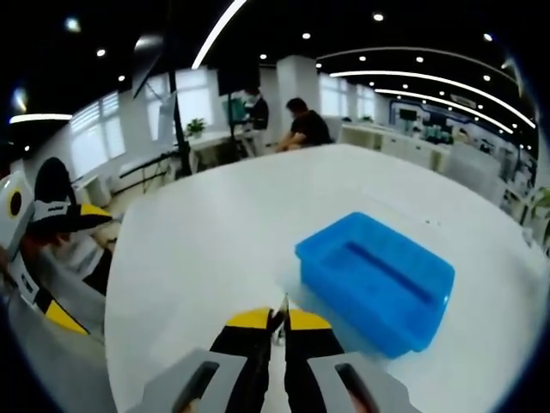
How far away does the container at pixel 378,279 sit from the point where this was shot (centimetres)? 20.7 cm.
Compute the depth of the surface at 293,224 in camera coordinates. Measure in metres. 0.334 m.
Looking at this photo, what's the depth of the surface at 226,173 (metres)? 0.621 m.
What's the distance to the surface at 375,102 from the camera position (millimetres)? 4391 mm.
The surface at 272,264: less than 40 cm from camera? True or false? True.
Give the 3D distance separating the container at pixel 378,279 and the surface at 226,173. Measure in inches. 22.7 in.
